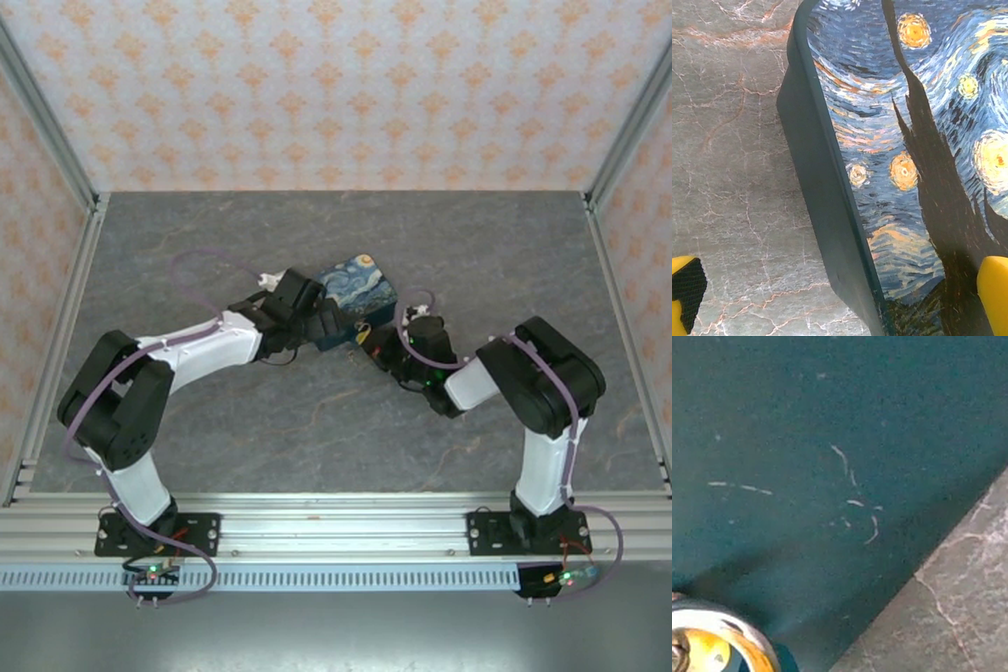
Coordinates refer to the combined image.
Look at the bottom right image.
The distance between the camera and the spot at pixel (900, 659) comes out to 4.0 inches.
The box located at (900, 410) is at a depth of 2.8 inches.
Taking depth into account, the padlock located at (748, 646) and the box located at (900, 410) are 1.5 inches apart.
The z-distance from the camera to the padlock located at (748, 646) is 3.1 inches.
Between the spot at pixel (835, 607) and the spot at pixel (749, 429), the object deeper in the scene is the spot at pixel (835, 607).
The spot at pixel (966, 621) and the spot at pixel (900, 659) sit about 0.7 inches from each other.
